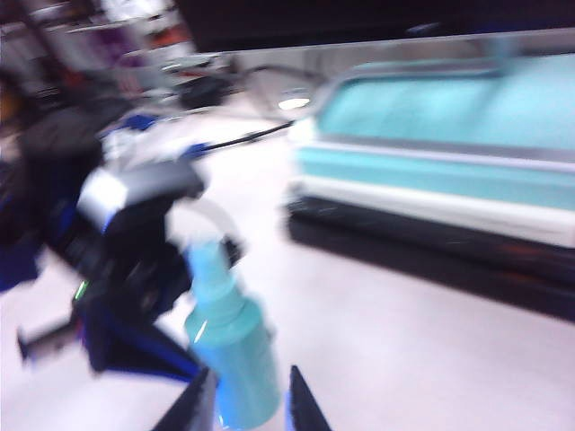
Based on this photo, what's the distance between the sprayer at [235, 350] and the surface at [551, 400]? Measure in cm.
22.5 cm
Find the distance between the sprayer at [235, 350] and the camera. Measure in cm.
22.5 cm
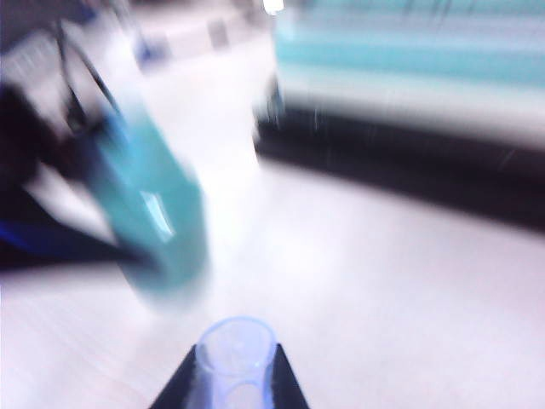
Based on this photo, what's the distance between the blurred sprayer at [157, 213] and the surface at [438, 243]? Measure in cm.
17.8 cm
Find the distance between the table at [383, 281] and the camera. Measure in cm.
24.4 cm
